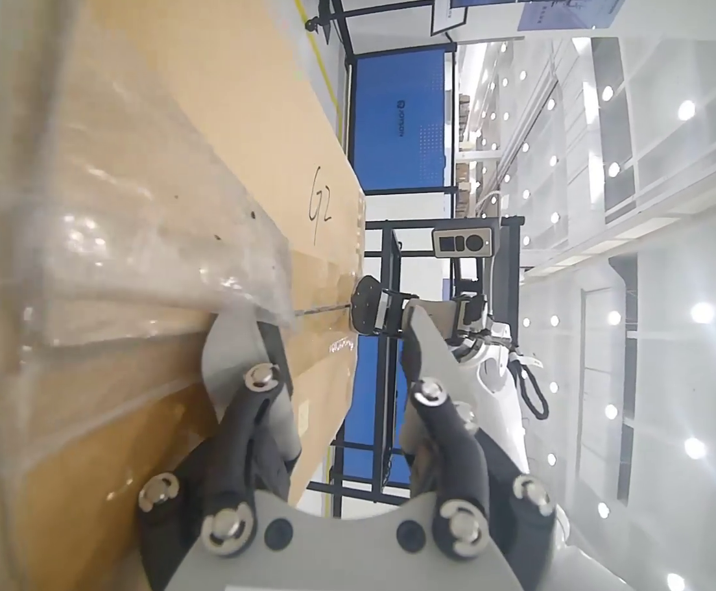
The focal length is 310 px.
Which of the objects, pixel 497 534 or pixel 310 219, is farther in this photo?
pixel 310 219

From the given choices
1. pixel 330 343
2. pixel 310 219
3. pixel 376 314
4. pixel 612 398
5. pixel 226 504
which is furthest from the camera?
pixel 612 398

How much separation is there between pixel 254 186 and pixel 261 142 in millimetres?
19

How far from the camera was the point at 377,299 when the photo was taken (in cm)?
32.3

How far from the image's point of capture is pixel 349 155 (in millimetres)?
3304

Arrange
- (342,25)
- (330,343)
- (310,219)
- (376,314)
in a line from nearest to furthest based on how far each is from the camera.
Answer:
(310,219)
(330,343)
(376,314)
(342,25)

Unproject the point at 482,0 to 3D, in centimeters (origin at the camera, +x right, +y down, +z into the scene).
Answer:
(88.0, -208.6, 219.7)

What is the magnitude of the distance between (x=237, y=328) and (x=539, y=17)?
13.470 feet

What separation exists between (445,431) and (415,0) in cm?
371.2

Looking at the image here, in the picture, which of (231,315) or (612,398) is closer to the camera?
(231,315)

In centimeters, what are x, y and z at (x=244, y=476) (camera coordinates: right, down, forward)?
(-2.7, 4.4, 7.1)

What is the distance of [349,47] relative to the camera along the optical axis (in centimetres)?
323.9

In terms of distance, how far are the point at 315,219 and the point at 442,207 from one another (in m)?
3.16

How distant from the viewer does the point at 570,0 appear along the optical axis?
8.697ft

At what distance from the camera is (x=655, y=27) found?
280.1cm

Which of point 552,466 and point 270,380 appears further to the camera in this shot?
point 552,466

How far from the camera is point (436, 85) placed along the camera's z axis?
3192 millimetres

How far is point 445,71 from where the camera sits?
318.5cm

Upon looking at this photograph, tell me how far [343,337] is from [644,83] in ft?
16.79

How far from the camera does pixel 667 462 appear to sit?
10.860 ft

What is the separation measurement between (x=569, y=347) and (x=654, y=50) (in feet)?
12.55

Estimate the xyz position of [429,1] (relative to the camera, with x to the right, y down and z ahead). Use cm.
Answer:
(58.9, -240.7, 256.2)

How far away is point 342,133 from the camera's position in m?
3.26
